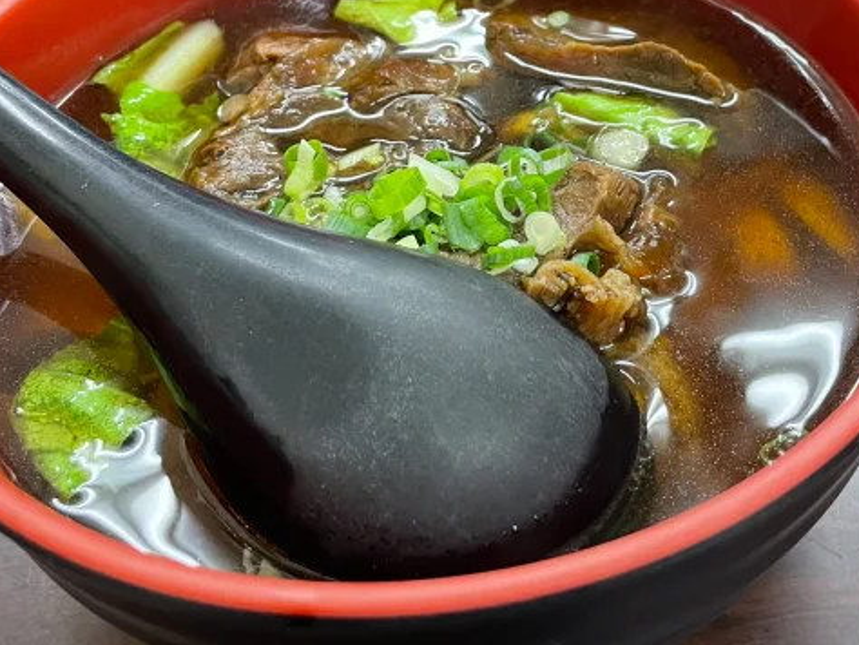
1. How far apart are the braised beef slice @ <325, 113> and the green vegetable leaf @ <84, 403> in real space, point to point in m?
0.099 metres
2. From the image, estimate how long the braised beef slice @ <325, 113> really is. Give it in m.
0.068 metres
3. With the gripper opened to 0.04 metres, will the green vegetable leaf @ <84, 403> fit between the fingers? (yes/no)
yes
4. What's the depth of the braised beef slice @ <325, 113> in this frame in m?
0.443 metres
